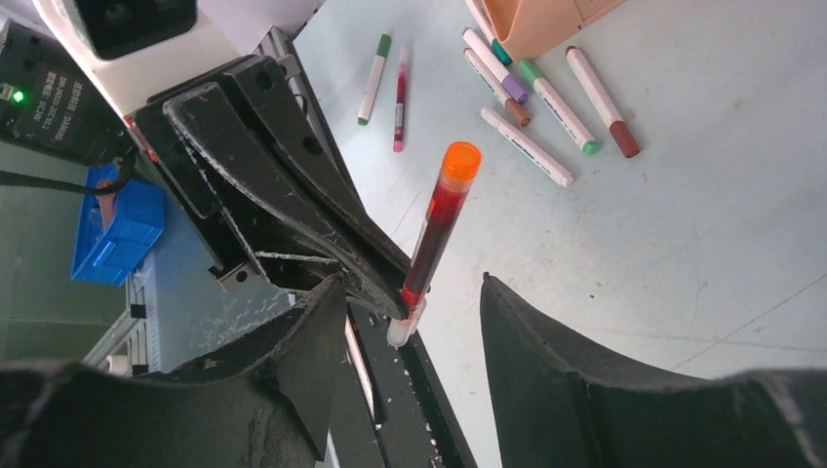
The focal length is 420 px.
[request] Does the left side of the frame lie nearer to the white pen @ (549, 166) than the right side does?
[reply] no
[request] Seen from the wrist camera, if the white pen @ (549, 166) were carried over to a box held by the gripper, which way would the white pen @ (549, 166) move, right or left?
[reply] left
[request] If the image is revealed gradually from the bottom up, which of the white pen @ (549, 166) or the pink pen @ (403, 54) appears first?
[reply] the white pen
